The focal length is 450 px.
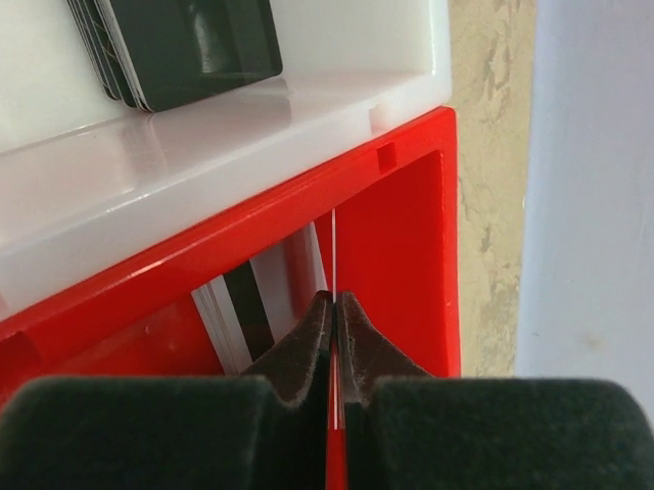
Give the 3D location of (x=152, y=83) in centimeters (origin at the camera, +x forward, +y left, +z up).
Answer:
(13.3, 5.2, 4.8)

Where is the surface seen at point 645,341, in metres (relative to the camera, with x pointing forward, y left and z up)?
(0.397, -0.294, -0.089)

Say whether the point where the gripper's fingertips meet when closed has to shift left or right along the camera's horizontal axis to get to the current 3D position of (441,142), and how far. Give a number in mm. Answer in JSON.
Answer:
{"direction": "right", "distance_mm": 31}

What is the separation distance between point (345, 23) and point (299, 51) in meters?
0.024

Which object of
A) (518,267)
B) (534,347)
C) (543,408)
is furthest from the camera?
(534,347)

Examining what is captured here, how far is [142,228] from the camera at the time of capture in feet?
0.248

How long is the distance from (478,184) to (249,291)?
0.686ft

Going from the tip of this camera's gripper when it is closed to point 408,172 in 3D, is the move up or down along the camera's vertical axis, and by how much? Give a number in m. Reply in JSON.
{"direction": "up", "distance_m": 0.041}

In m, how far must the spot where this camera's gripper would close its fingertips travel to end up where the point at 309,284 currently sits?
0.054

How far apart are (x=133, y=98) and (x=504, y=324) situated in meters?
0.389

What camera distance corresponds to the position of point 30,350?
0.219ft

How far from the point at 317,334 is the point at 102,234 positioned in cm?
4.9

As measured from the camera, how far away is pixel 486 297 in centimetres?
38.0

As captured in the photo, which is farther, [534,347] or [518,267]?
[534,347]

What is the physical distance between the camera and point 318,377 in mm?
76

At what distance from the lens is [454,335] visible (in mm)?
171

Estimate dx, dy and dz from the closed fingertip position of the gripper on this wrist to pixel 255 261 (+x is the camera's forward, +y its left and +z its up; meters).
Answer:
(0.031, 0.031, 0.011)

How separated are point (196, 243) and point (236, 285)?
0.096 m

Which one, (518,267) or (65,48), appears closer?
(65,48)

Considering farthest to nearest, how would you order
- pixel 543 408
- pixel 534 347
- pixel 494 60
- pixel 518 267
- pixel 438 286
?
pixel 534 347 → pixel 518 267 → pixel 494 60 → pixel 438 286 → pixel 543 408

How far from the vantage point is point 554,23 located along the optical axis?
346mm

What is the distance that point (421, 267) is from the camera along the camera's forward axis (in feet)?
0.525

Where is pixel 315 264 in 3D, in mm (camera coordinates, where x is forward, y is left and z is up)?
(202, 5, -9)

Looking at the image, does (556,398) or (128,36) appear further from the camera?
(128,36)

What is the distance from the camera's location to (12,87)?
0.120 metres

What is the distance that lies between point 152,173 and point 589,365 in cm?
49.8

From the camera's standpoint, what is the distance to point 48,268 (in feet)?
0.220
